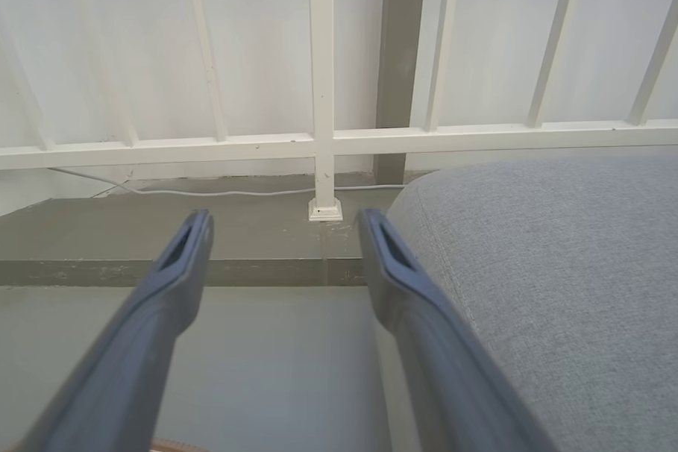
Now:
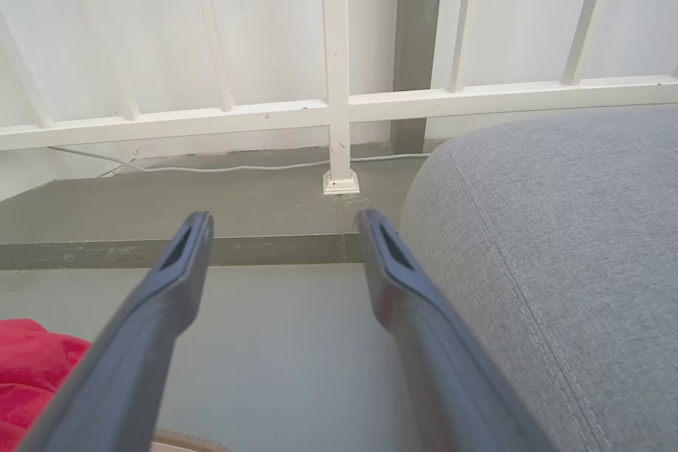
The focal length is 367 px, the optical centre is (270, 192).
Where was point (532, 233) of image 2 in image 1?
[478, 263]
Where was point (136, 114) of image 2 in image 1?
[135, 140]
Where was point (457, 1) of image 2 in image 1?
[434, 48]
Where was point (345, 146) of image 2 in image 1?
[329, 176]
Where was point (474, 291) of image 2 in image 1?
hidden
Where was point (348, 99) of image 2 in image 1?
[333, 134]
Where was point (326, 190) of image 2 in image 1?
[311, 217]
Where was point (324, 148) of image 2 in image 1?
[311, 176]
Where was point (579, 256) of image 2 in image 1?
[514, 284]
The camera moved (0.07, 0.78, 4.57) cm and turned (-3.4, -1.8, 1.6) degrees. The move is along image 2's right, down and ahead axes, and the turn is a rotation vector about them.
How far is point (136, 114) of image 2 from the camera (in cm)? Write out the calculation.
Match in image 1: (135, 140)
Lens distortion: small
Without the rotation = (135, 140) rotated by (3.4, 1.8, -1.6) degrees = (145, 122)
Disparity in x = 145 - 136 = 9 px, too small to triangulate
Depth ≈ 70.1 cm
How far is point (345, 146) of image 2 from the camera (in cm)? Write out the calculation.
Match in image 1: (329, 176)
Lens distortion: small
Without the rotation = (329, 176) rotated by (3.4, 1.8, -1.6) degrees = (340, 152)
Disparity in y = 152 - 146 = 6 px, too small to triangulate
Depth ≈ 67.7 cm
